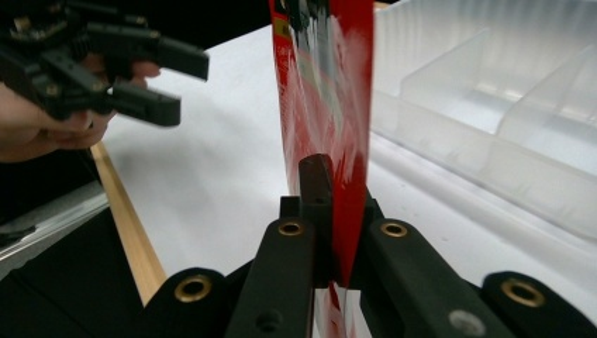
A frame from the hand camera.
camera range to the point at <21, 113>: 20.5 centimeters.
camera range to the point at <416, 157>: 26.0 centimeters.
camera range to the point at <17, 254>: 111.9 centimeters.
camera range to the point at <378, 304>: 7.2 centimeters.
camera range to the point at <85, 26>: 21.8 centimeters.
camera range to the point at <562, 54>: 25.3 centimeters.
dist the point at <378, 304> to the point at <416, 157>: 21.0 centimeters.
